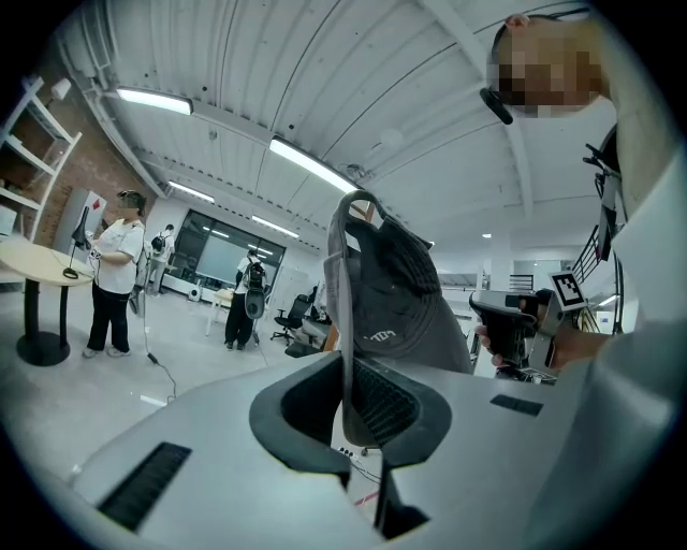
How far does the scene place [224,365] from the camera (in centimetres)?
172.0

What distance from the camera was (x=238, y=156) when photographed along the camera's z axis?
1.994 metres

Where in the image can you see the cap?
[399,302]

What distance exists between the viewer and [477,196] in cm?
161.4

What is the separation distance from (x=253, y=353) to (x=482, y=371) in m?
3.264

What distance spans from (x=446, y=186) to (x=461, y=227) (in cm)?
101.1

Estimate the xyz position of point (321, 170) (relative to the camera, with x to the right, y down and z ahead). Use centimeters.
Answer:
(-22.9, -114.1, 159.3)

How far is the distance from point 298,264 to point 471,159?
5198mm

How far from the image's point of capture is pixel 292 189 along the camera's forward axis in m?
2.692

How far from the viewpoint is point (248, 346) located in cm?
255.4

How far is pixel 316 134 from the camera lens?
1.495 m

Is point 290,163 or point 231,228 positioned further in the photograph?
point 231,228

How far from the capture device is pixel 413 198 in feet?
6.939

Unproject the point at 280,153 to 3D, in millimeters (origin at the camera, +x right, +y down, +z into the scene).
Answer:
(-656, -1292, 1432)

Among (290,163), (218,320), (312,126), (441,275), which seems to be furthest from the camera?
(218,320)

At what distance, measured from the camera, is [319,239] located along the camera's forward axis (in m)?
4.741

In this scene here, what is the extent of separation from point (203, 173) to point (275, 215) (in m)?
1.901

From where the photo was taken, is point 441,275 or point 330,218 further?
point 330,218
